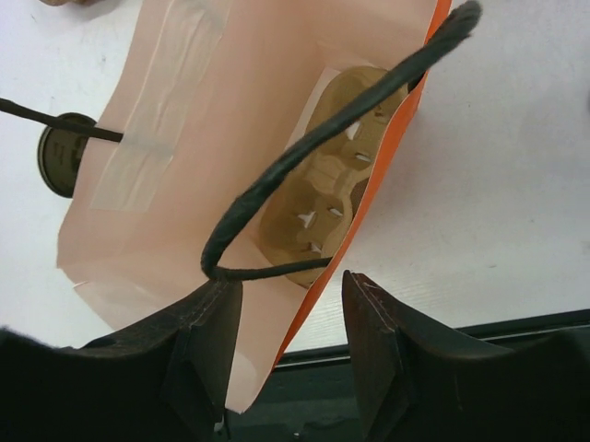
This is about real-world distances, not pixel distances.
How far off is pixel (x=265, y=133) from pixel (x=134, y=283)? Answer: about 18.6cm
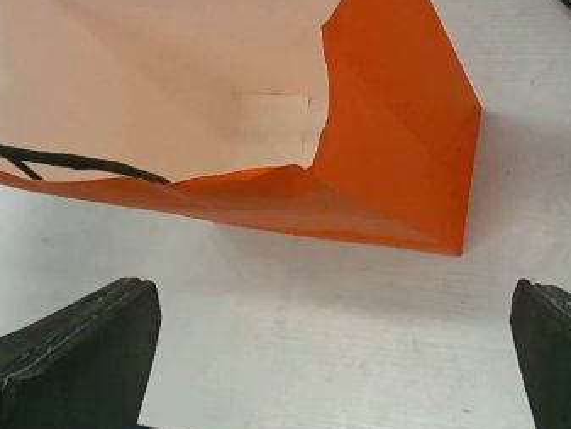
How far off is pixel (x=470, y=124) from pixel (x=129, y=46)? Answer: about 22.8cm
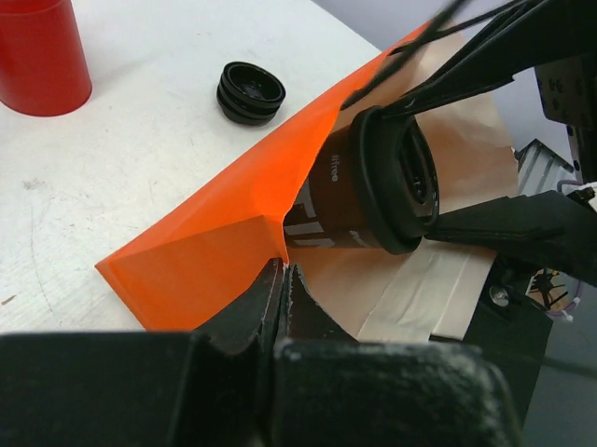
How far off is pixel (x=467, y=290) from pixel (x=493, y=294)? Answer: about 33.7cm
